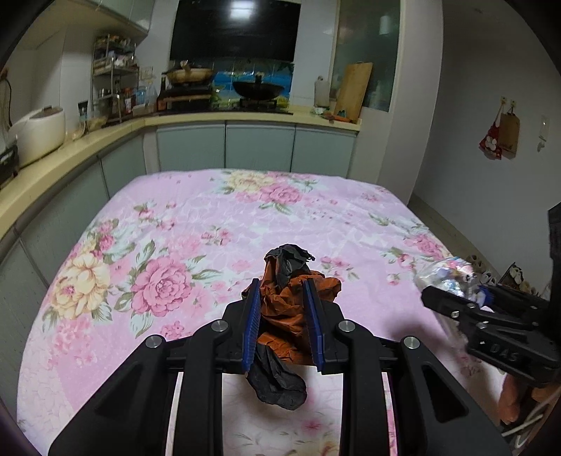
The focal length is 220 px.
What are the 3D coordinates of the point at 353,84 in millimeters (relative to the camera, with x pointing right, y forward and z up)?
(441, 1019, 896)

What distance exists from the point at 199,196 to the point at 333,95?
58.42 inches

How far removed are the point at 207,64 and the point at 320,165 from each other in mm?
1078

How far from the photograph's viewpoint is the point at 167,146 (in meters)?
0.93

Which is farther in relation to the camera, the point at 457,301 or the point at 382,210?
the point at 382,210

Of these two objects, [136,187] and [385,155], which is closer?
[136,187]

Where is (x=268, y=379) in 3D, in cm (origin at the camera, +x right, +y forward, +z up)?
(-0.6, 9.0, -7.3)

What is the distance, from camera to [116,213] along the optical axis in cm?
29.2

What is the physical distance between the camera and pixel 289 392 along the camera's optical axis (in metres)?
0.09

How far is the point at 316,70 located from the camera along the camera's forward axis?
1282mm

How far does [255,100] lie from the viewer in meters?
1.13

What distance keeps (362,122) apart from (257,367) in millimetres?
1277

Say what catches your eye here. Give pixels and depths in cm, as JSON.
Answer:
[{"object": "crumpled orange-and-black wrapper", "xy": [291, 305], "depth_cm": 10.6}, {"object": "floral cloth", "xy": [196, 225], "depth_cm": 30.1}]

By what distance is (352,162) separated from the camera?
3.975 ft

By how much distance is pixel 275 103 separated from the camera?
1187 millimetres

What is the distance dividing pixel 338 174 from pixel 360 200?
0.89 meters

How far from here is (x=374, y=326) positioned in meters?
0.20
